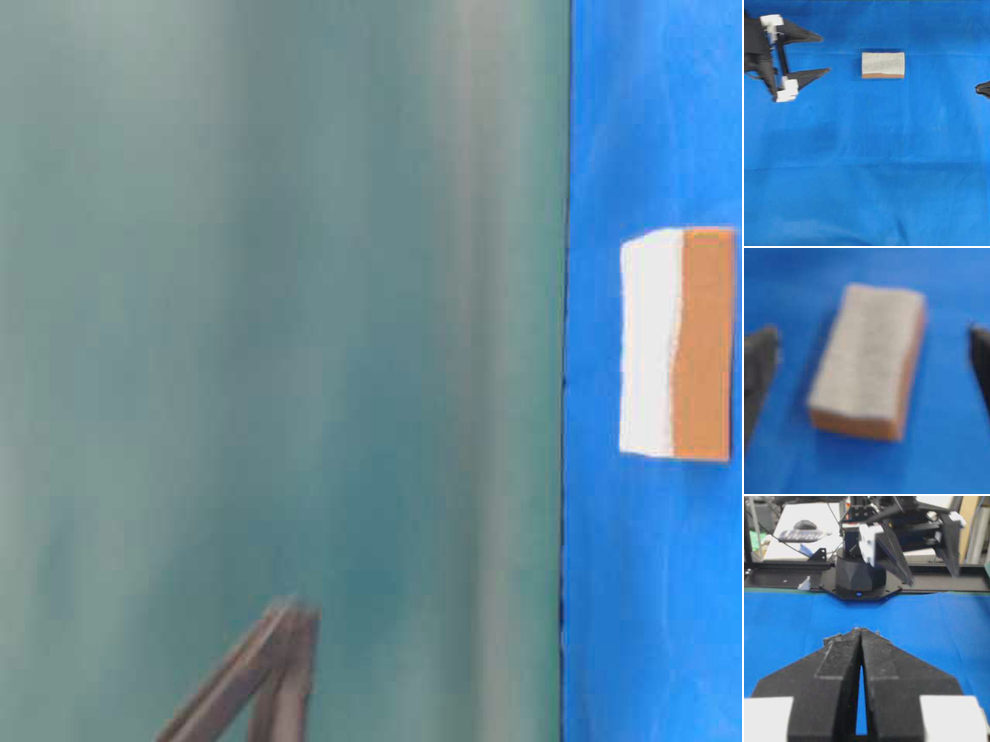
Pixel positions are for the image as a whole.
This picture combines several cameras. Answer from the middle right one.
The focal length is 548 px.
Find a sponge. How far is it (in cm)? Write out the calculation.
Location: (870, 360)
Endpoints: (851, 435), (881, 288)
Size in pixels = √((881 − 851)² + (435 − 288)²) = 150 px
True size ≈ 10.1 cm
Depth = focal length × true size / size in pixels = 548 × 10.1 / 150 = 36.9 cm
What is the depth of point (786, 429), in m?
0.357
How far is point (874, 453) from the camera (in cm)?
33.7
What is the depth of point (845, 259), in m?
0.454
